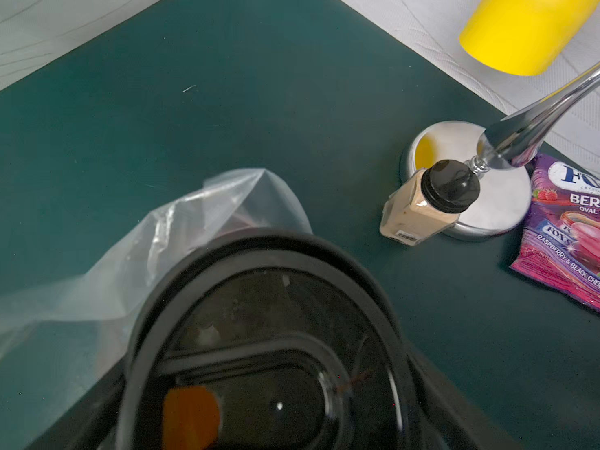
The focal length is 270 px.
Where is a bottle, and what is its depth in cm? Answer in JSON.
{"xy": [425, 206], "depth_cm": 25.0}
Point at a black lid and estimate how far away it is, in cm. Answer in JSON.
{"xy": [449, 181], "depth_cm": 23.5}
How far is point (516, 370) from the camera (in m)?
0.277
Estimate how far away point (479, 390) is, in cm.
27.0
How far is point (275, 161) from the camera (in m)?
0.359
